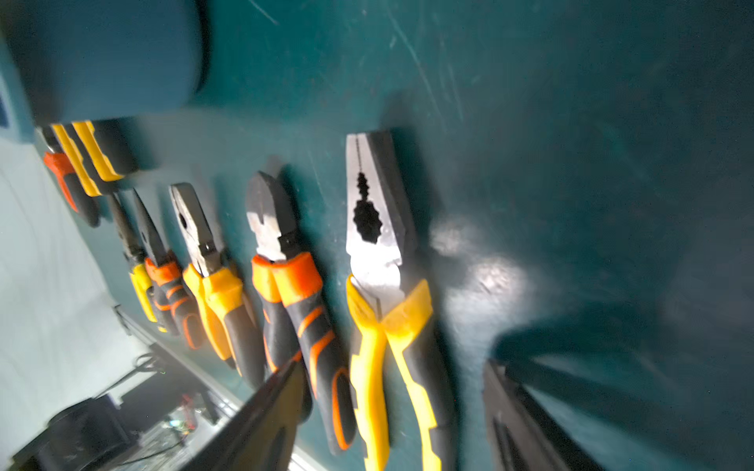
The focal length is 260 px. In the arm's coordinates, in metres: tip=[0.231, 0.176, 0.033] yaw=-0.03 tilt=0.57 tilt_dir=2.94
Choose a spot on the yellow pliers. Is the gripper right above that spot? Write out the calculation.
Yellow pliers: at (378, 245)
Spot straight below the gripper: (396, 366)
Error right in the picture ≈ -0.006 m
Error up in the picture ≈ 0.047 m
Picture right, in the arm's axes = (cos(yaw), sin(yaw)) = (cos(-0.03), sin(-0.03)) = (1.000, -0.030)
Picture up, in the arm's axes = (-sin(yaw), cos(yaw)) = (0.030, 1.000)
Move = error right × picture right + error up × picture up = -0.006 × (1.000, -0.030) + 0.047 × (0.030, 1.000) = (-0.005, 0.047) m
Goal = tip + move = (0.231, 0.176) + (-0.005, 0.047) = (0.226, 0.223) m
Distance to move = √((-0.005)² + 0.047²) = 0.047 m
Lined up (within 0.02 m)? 0.047 ≥ 0.02, so no
